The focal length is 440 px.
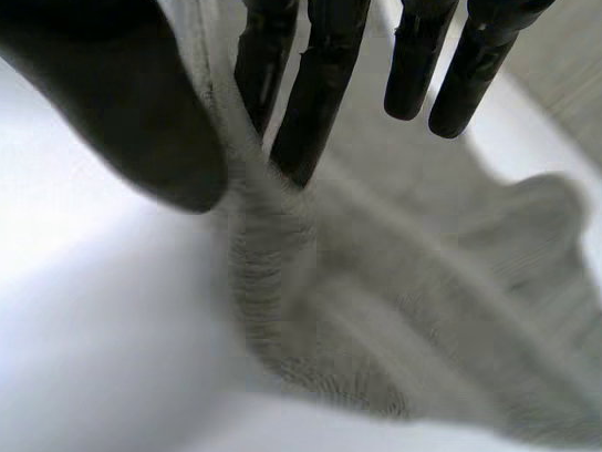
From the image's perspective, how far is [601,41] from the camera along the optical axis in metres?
0.640

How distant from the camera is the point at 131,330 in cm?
22.5

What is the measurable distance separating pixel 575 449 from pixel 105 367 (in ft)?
1.022

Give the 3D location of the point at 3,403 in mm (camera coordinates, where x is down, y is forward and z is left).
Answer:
(81, 189, 135)

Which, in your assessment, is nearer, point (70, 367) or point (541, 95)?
point (70, 367)

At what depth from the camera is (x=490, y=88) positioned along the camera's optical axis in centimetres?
65.1

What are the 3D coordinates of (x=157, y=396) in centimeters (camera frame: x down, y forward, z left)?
(8.5, 21.3, 7.2)

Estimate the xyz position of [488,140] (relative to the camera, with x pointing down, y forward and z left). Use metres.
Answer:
(-0.101, 0.524, -0.220)

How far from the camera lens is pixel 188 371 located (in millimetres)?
226

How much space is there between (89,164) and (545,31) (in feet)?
2.333

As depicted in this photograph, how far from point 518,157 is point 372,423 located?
40.7 cm

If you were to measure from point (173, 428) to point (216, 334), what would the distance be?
0.053m

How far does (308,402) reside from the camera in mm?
244

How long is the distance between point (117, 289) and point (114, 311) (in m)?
0.013

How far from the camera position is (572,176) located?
0.589 m

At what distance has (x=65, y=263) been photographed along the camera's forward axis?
23.1 centimetres

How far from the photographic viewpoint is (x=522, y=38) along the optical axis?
0.712 meters

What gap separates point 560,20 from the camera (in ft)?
2.207
